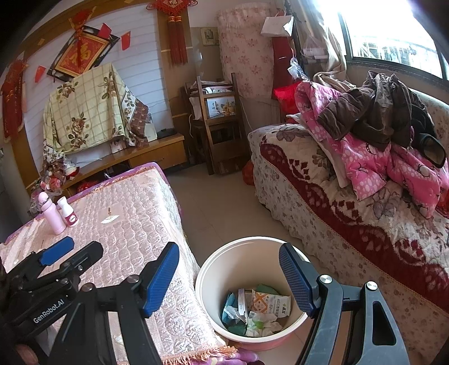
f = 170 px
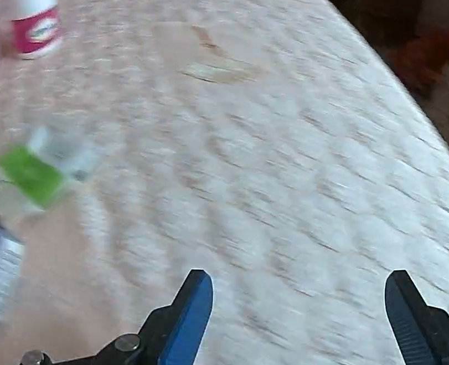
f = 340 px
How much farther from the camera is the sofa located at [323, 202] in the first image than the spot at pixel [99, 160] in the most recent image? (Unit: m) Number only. 0.30
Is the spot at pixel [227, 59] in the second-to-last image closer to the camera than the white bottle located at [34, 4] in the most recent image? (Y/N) N.
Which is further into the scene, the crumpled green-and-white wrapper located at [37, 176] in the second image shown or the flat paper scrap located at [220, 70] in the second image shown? flat paper scrap
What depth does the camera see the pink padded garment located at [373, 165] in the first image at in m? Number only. 0.43
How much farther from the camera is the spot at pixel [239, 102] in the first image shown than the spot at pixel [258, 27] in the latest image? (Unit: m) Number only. 1.05
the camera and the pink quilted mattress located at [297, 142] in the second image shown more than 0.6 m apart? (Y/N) N.
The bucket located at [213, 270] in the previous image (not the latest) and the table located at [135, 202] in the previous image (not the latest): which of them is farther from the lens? table
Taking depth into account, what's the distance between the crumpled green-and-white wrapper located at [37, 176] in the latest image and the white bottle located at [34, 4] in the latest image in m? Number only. 0.19
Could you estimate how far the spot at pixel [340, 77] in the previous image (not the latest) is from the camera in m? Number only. 0.88
